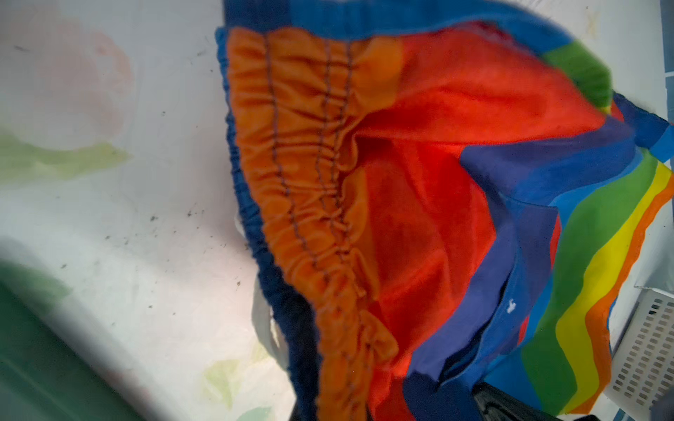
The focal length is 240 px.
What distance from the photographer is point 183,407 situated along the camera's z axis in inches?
5.07

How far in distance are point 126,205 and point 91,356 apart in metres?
0.07

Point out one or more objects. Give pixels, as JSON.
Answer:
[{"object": "gathered orange waistband", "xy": [309, 182]}]

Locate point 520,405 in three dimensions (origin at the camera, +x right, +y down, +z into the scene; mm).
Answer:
(155, 136, 190)

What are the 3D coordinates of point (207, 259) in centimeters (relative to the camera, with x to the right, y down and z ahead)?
(-6.1, 1.6, 11.8)

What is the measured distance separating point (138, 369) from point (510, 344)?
0.28 meters

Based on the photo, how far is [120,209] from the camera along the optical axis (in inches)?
3.91

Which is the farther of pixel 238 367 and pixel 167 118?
pixel 238 367

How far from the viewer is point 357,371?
0.304 feet

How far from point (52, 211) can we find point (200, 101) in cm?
6.9

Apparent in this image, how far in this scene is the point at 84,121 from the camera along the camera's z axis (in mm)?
89

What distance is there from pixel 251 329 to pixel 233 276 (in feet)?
0.11

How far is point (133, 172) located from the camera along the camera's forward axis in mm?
99

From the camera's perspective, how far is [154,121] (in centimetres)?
9.8

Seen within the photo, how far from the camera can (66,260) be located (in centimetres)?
9.5

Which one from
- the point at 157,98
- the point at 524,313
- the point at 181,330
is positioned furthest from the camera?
the point at 524,313

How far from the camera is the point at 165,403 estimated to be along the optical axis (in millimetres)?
124
